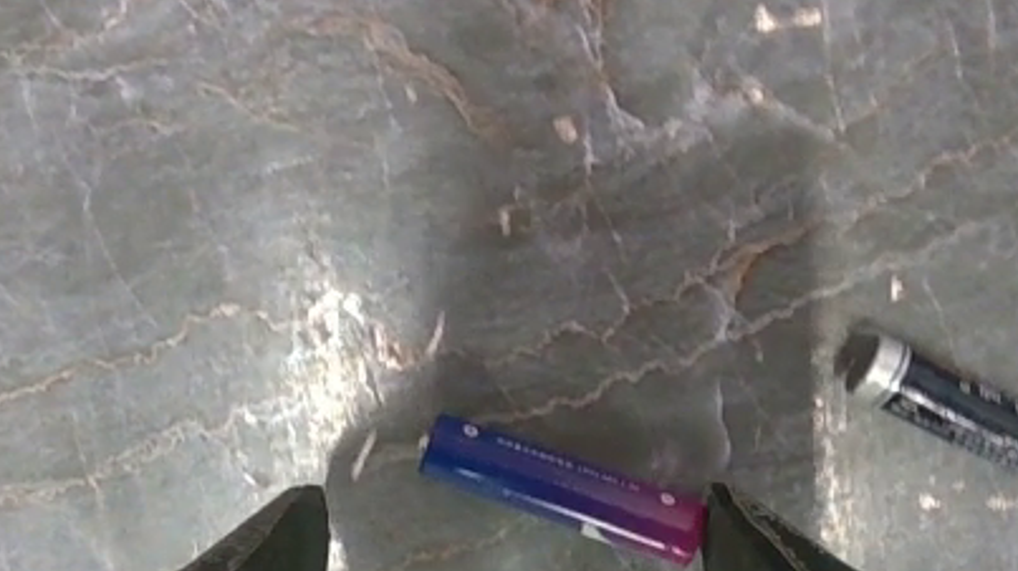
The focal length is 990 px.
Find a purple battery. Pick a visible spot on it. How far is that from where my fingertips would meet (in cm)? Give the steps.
Where the fingertips would meet: pixel (511, 514), depth ≈ 14.9 cm
Purple battery: pixel (612, 506), depth ≈ 14.6 cm
Forward = object depth − fingertip depth = 14.6 − 14.9 = -0.3 cm
Right of the fingertips ≈ 1.5 cm
Down from the fingertips ≈ -0.1 cm
Straight-line distance = √(forward² + right² + down²) = √((-0.3)² + 1.5² + (-0.1)²) = 1.5 cm
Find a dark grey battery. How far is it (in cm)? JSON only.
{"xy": [898, 380], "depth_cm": 13.7}
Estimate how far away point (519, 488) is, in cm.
14.7
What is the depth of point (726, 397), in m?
0.149
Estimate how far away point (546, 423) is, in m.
0.152
